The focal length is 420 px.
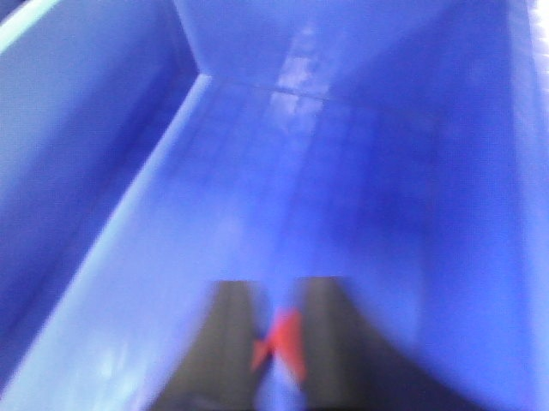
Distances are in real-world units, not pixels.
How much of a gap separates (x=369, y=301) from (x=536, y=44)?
8.84 inches

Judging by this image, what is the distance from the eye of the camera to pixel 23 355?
0.336 metres

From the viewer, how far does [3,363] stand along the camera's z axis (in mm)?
332

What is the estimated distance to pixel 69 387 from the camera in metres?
0.323

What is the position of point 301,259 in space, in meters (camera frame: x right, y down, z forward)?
(0.024, 0.063, 0.388)

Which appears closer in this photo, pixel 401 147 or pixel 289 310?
pixel 289 310

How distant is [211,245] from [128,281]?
0.257ft

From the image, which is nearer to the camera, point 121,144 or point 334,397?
point 334,397

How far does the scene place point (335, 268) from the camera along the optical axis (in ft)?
1.256

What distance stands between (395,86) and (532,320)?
34.1cm

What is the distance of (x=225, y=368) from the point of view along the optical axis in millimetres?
75

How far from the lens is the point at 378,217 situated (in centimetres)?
41.8

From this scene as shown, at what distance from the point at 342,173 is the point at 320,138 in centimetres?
5.6

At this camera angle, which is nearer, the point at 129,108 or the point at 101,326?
the point at 101,326

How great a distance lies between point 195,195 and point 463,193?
250 millimetres

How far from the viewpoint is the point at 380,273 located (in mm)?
379

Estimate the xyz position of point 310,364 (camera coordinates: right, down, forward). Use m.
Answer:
(0.006, 0.032, 0.078)

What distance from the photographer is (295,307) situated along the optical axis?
319 mm

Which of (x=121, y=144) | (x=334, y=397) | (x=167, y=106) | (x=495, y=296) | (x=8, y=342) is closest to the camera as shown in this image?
(x=334, y=397)

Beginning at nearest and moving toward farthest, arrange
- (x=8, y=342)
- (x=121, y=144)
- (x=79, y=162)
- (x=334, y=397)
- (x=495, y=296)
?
(x=334, y=397), (x=495, y=296), (x=8, y=342), (x=79, y=162), (x=121, y=144)

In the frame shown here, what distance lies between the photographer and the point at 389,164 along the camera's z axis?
0.461 metres

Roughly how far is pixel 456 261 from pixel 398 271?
0.269 ft

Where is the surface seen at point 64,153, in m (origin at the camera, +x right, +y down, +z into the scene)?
(-0.182, -0.032, 0.367)
